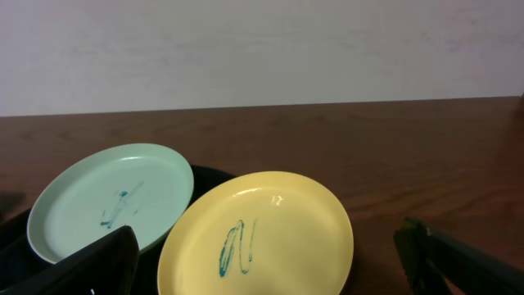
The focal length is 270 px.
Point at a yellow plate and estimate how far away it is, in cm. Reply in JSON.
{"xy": [259, 241], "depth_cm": 26.1}
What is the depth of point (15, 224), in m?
0.305
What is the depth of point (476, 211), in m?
0.307
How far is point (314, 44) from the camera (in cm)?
52.4
